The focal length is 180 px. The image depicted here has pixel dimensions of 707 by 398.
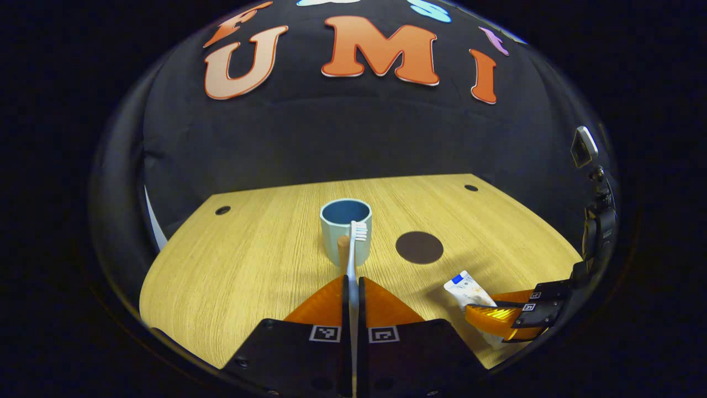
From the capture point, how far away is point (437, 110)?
492 mm

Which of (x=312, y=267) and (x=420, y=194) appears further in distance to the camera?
(x=420, y=194)

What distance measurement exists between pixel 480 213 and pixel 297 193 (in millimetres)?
589

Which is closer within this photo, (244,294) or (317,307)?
(317,307)

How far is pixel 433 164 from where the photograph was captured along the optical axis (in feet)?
2.12

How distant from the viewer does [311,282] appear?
26.8 cm

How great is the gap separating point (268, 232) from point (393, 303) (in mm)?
370

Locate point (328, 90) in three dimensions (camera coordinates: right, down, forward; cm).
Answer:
(-7.2, -38.4, 42.4)

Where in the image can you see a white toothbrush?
(351,265)

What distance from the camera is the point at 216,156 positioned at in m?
0.49

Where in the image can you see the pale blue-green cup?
[345,230]

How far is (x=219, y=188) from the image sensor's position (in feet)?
1.87

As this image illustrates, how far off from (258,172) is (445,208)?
63.9 cm

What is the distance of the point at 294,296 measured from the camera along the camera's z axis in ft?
0.80

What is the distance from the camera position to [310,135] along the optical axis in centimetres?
51.8

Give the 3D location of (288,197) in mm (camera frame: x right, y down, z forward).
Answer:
(-205, -24, 536)

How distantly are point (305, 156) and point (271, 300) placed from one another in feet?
1.62

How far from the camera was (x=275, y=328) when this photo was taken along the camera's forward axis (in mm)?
60
